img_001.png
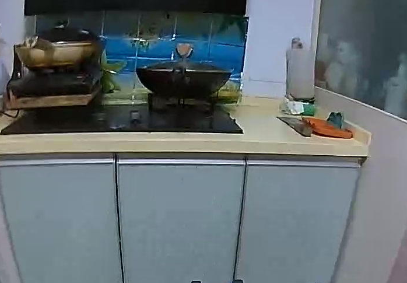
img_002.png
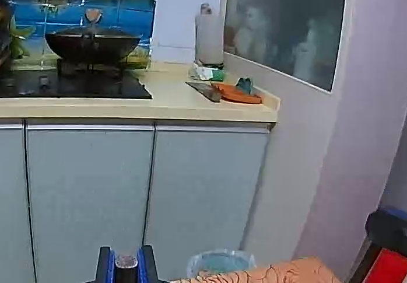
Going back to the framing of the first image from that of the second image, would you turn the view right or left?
left

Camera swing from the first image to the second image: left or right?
right

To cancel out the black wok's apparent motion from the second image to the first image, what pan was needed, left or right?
right

